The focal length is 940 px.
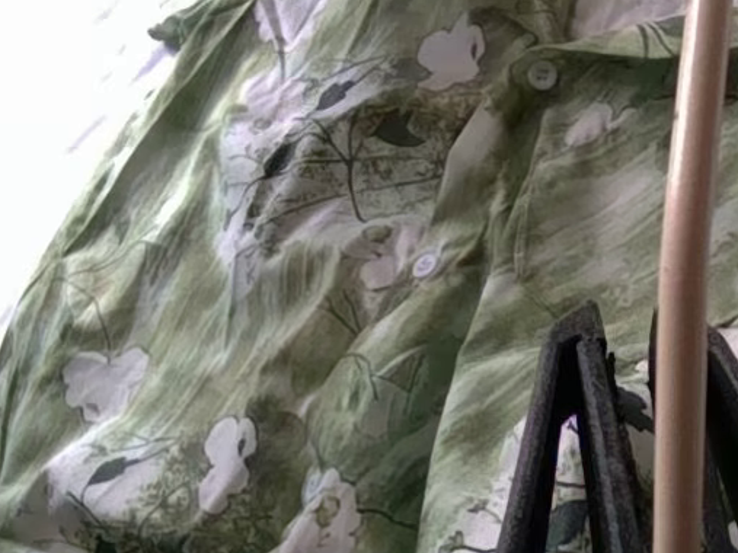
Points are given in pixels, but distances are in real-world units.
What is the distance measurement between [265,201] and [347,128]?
0.055 meters

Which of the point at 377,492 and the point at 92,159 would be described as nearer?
the point at 377,492

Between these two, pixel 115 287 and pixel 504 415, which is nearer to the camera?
pixel 504 415

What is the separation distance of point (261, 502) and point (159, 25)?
317mm

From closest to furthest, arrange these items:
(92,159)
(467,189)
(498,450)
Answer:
(498,450), (467,189), (92,159)

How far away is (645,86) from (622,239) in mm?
64

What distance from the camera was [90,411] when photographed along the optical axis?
0.507m

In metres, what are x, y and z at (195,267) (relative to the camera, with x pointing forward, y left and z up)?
(0.508, 0.084, 0.004)

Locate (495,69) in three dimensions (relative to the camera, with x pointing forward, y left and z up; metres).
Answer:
(0.423, -0.058, 0.092)

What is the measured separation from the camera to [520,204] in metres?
0.376

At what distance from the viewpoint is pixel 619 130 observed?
0.372 meters

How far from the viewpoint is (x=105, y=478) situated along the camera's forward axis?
17.89 inches

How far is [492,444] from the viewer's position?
327mm

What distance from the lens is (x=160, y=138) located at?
55.0cm

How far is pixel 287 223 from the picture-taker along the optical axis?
0.458 meters

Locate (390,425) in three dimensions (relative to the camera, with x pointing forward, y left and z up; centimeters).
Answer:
(34.9, -0.9, -5.5)

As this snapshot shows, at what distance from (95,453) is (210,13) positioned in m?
0.245

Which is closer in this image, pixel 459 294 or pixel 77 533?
pixel 459 294

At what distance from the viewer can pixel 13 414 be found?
547 mm

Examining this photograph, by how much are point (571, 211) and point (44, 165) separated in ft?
1.252

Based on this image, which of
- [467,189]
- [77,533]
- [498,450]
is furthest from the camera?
[77,533]

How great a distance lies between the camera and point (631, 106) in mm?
372
